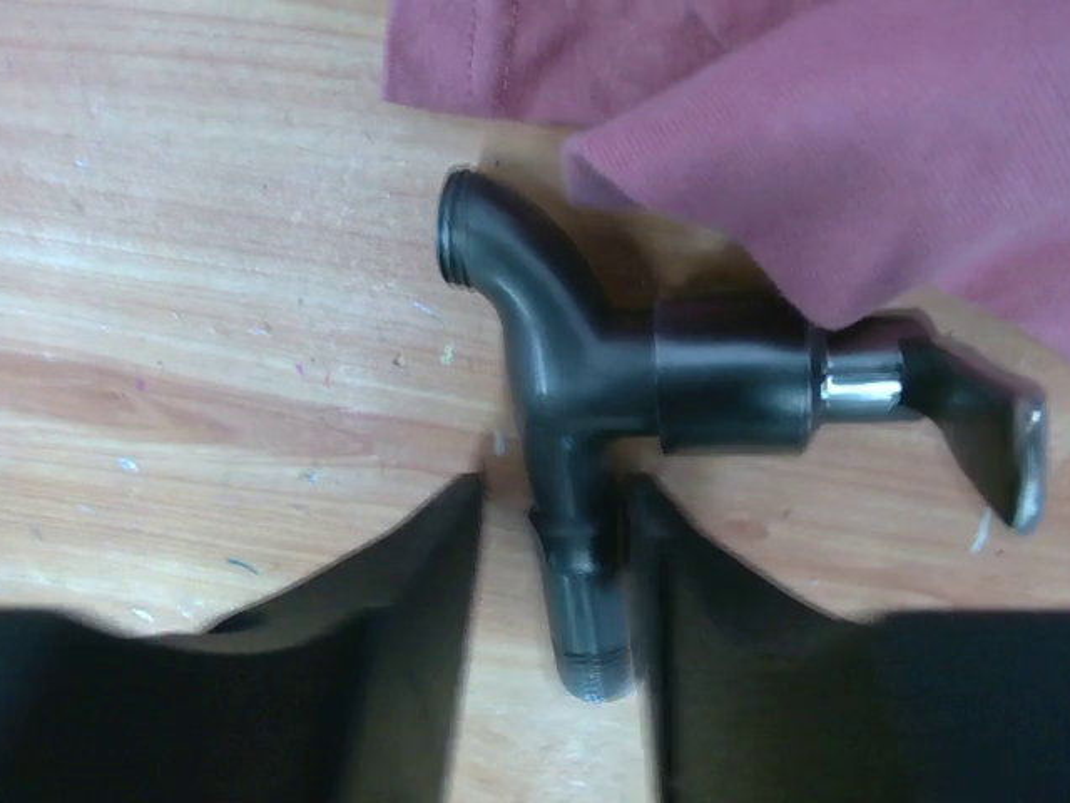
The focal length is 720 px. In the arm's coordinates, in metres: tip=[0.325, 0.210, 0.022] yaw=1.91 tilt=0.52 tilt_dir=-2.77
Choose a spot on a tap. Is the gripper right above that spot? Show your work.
Tap: at (617, 377)
Going straight down, the gripper lands at: (555, 492)
Error right in the image ≈ 0.011 m
Error up in the image ≈ 0.032 m
Image right, in the arm's axes = (cos(yaw), sin(yaw)) = (cos(1.91), sin(1.91)) = (-0.333, 0.943)
Image up, in the arm's axes = (-sin(yaw), cos(yaw)) = (-0.943, -0.333)
Move = error right · image right + error up · image up = 0.011 · (-0.333, 0.943) + 0.032 · (-0.943, -0.333) = (-0.034, 0.000) m
New position = tip + move = (0.325, 0.210) + (-0.034, 0.000) = (0.291, 0.210) m
Distance to move = √((-0.034)² + 0.000²) = 0.034 m
Lined up (within 0.02 m)? 0.034 ≥ 0.02, so no
